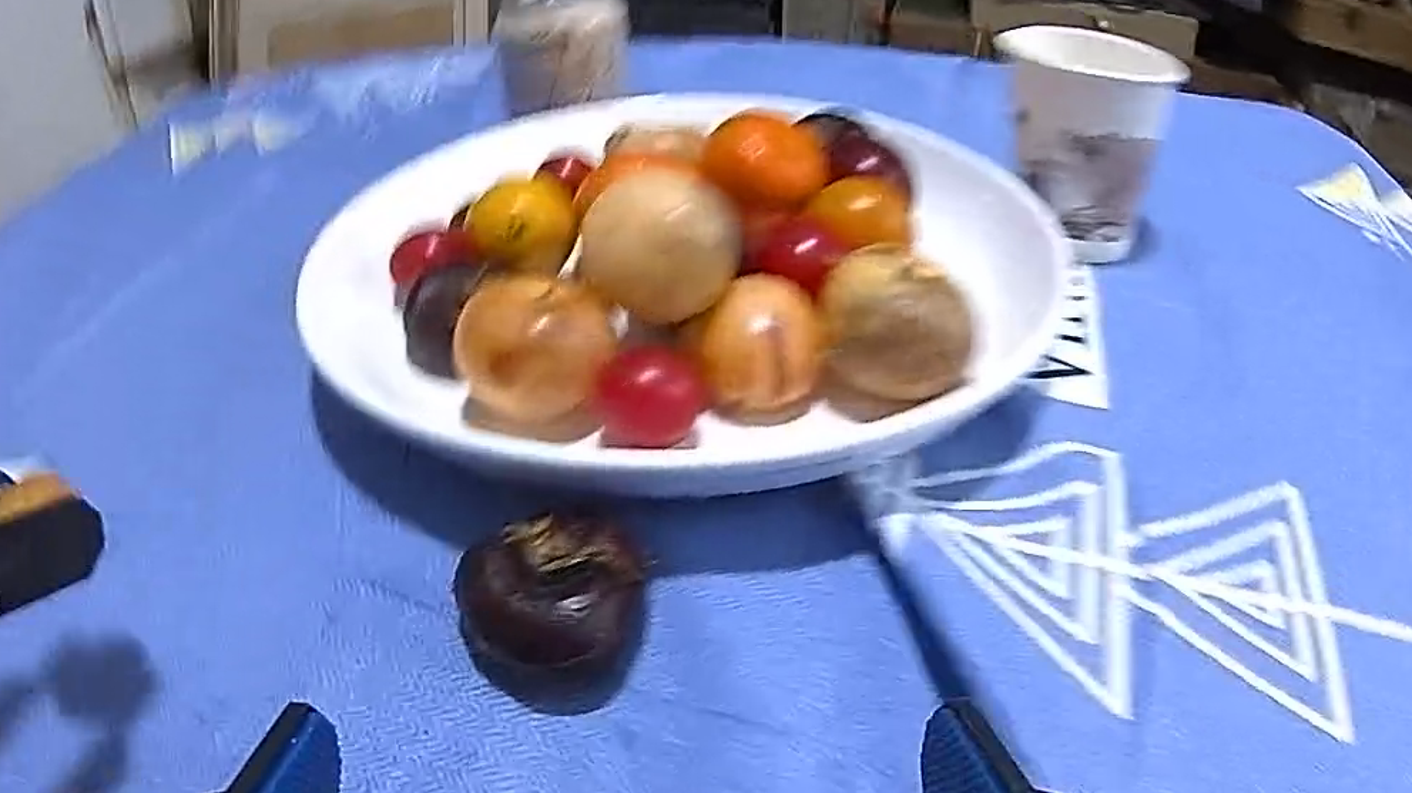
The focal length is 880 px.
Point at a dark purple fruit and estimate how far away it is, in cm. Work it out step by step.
Location: (433, 302)
Edge pixels: (421, 368), (451, 267)
Span in pixels = sqrt((451 - 421)**2 + (368 - 267)**2) = 105 px
Physical span ~ 3.3 cm
Depth = focal length * physical span / span in pixels = 880 * 3.3 / 105 = 27.7 cm
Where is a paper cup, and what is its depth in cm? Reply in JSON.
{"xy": [1092, 97], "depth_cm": 26.3}
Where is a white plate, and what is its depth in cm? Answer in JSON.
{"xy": [980, 225], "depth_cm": 29.2}
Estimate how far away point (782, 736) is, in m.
0.174
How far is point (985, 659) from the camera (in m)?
0.170
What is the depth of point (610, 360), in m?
0.229
